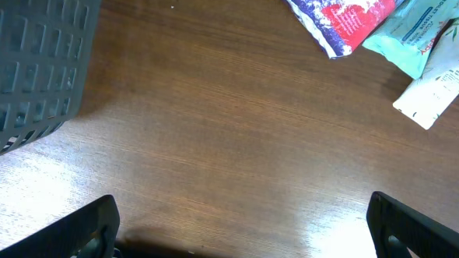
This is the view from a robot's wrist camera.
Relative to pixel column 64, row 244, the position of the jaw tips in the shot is higher.
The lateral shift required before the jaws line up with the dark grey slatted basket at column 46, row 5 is 18.0 cm to the left.
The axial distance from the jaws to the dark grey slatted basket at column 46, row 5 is 17.8 cm.
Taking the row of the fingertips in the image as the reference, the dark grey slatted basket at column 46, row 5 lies above it.
